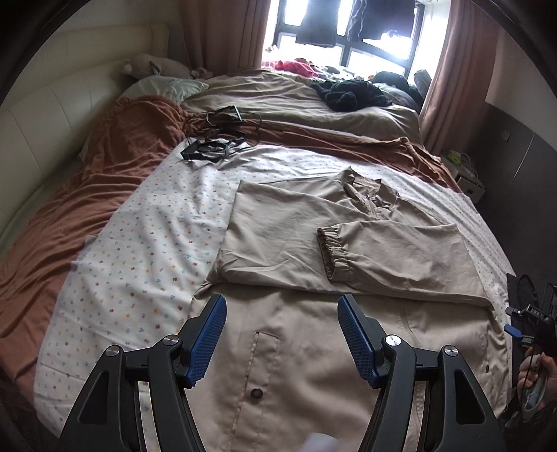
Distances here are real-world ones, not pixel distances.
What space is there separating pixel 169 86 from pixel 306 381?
1.080 metres

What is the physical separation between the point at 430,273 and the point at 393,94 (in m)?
1.609

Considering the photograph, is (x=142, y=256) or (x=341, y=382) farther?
(x=142, y=256)

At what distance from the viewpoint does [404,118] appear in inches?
37.10

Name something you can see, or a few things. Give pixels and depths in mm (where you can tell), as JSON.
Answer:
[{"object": "sheet", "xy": [146, 243], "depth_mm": 342}, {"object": "window", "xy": [348, 31]}]

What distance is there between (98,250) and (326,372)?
44.9cm

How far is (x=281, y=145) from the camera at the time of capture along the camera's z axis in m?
0.699

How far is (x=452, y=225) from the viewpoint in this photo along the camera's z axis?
512 mm

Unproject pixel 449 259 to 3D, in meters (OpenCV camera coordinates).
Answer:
(0.445, 0.047, 0.432)

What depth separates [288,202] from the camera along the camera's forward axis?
0.471m

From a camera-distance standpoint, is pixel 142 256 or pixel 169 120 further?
pixel 169 120

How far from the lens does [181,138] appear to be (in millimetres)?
649

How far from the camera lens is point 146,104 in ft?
1.899

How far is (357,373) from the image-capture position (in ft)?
0.769

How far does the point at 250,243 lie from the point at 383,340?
0.308 meters

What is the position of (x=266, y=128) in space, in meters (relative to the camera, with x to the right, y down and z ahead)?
(-0.049, -0.428, 0.732)

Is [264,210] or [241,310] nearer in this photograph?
[241,310]

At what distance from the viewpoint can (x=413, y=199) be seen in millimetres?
602
